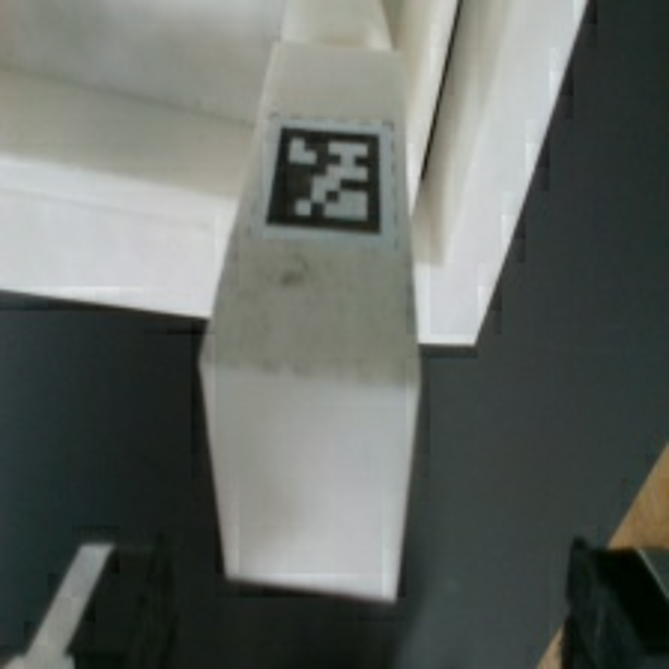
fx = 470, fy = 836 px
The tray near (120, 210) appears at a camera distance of 5 in.
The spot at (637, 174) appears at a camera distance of 7 in.
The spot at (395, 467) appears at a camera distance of 3 in.
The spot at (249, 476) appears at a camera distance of 3 in.
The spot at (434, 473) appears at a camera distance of 10 in.
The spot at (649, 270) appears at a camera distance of 8 in.
